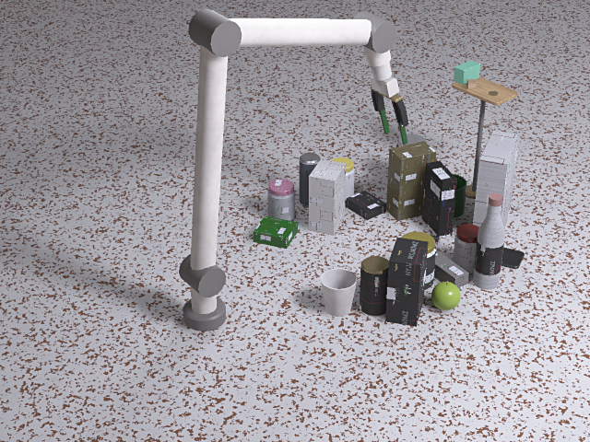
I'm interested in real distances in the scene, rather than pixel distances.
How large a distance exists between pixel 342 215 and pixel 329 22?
2.043 feet

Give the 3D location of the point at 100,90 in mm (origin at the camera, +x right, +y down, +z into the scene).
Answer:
(-601, -404, 3312)

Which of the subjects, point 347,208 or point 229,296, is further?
point 347,208

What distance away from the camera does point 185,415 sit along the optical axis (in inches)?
82.23

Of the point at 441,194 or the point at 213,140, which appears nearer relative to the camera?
the point at 213,140

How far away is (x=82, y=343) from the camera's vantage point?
2275 mm

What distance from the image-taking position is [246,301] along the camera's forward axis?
2.399m

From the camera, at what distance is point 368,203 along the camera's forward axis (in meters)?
2.701

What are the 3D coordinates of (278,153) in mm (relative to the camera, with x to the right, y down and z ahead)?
(-45, -189, 2975)

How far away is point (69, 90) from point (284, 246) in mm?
1103

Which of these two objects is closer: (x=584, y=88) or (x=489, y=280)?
(x=489, y=280)

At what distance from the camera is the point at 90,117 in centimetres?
316.0

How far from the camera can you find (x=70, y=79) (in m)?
3.380

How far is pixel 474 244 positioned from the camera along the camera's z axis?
8.000 feet

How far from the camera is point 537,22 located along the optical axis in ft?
12.365

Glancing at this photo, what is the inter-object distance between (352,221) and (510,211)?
40.6cm

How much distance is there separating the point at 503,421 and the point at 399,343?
30.1 cm
